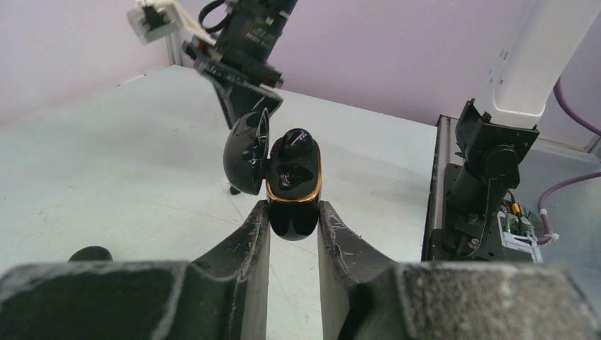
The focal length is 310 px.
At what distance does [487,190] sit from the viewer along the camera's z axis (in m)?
0.378

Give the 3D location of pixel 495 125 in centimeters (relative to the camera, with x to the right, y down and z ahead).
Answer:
(21.1, -5.0, 33.1)

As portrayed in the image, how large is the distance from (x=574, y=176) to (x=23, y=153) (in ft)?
3.028

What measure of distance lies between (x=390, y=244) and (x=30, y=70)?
0.692 meters

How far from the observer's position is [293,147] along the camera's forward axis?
13.4 centimetres

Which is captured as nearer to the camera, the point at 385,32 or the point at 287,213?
the point at 287,213

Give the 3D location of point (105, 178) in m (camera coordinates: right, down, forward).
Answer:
(-0.286, 0.012, 0.440)

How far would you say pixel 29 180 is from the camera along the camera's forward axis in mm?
426

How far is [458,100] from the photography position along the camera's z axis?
66.4 cm

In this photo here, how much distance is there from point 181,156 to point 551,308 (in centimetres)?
52.0

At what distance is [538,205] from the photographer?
17.90 inches

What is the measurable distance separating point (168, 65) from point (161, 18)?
2.193ft

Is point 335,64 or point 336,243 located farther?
point 335,64

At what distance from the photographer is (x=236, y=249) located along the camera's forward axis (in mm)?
87

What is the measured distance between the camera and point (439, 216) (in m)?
0.422

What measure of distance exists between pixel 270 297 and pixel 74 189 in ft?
1.046

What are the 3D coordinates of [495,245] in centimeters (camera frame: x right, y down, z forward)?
(24.1, 9.4, 37.9)

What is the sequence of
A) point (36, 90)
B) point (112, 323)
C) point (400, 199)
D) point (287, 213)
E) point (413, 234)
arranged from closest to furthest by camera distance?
point (112, 323) → point (287, 213) → point (413, 234) → point (400, 199) → point (36, 90)

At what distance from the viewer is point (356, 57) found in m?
0.691

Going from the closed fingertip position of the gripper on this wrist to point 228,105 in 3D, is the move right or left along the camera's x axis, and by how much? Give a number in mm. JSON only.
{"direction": "left", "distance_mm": 78}

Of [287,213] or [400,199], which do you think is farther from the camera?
[400,199]

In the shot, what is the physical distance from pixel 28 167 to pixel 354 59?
630mm

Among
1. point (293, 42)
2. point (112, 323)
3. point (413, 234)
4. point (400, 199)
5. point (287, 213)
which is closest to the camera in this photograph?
point (112, 323)

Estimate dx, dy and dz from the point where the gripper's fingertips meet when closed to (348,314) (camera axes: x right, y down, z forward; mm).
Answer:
(11, 9, -94)

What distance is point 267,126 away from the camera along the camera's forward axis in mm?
133

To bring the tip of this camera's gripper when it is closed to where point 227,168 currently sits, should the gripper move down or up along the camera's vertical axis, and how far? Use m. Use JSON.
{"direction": "up", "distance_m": 0.019}

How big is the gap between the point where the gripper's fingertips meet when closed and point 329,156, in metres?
0.385
